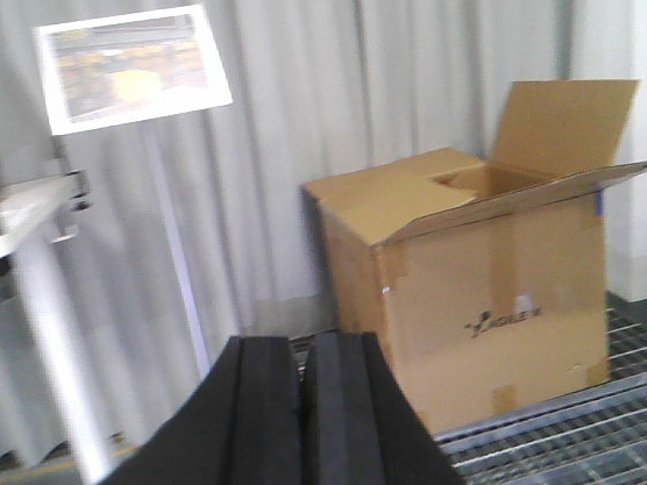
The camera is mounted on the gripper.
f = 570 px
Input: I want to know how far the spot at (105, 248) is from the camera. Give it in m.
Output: around 1.566 m
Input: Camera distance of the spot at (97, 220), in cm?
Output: around 154.5 cm
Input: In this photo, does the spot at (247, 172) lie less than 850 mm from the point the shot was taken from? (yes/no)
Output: no
